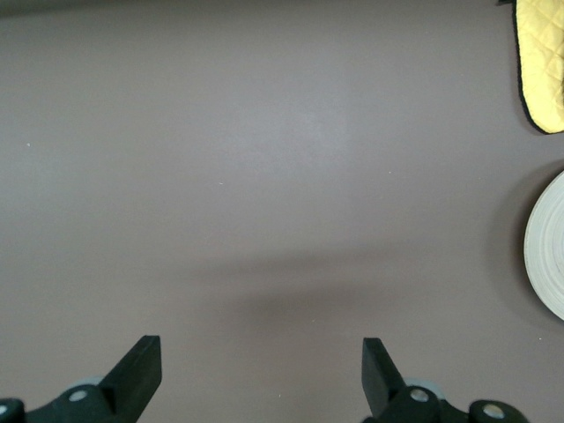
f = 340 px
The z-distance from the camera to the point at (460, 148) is 0.550 meters.
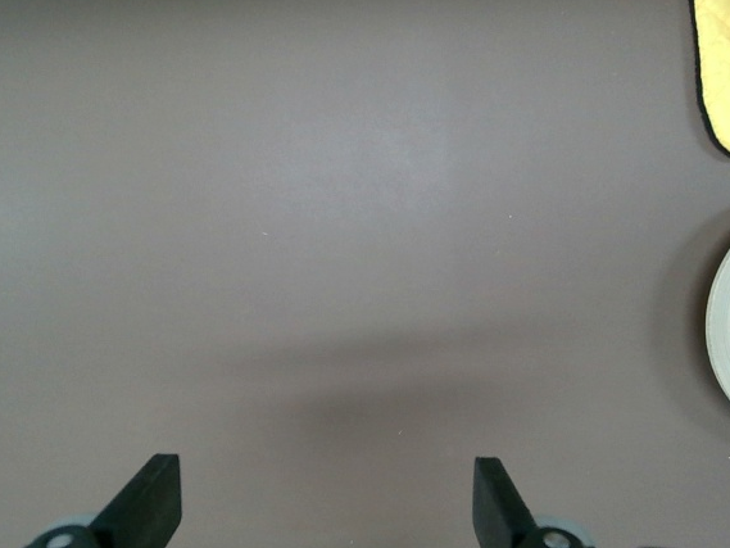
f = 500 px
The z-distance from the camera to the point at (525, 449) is 0.580 meters.
